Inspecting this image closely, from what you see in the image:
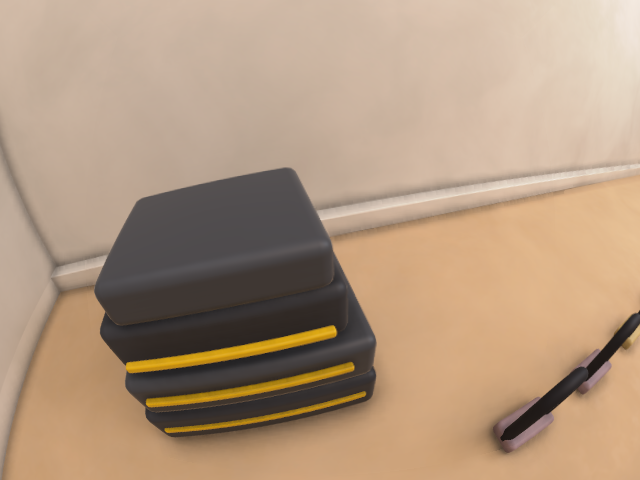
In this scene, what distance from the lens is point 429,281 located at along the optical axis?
2.059 feet

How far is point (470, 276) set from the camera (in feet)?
2.058

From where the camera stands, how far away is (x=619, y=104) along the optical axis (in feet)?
2.788

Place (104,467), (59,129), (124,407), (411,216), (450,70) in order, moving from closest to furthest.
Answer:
(104,467) < (124,407) < (59,129) < (450,70) < (411,216)

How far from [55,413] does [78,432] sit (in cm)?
8.7

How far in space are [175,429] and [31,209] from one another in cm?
70.3

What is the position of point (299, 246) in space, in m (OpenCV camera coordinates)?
(-0.018, 0.006, 0.257)

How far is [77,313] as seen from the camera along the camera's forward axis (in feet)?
1.909

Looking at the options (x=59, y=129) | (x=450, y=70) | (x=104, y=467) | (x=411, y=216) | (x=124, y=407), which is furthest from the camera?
(x=411, y=216)

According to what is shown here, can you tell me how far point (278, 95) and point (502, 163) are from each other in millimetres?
757

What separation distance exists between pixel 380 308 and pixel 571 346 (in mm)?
424

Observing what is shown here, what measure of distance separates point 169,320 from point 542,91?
1.177 metres

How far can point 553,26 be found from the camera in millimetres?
596

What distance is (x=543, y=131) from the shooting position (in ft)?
2.719

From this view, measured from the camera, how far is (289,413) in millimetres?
362

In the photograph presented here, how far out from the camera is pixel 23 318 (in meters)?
0.460

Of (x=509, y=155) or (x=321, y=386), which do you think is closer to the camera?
(x=321, y=386)

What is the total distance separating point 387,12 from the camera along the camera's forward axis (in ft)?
1.747

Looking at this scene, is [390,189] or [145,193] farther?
[390,189]

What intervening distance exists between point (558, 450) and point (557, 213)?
828 millimetres

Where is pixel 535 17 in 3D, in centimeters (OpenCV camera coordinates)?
(67.2, -69.4, 57.5)

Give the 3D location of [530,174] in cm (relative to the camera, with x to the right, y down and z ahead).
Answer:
(80.1, -24.9, 92.6)

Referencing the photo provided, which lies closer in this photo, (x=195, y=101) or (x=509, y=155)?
(x=195, y=101)
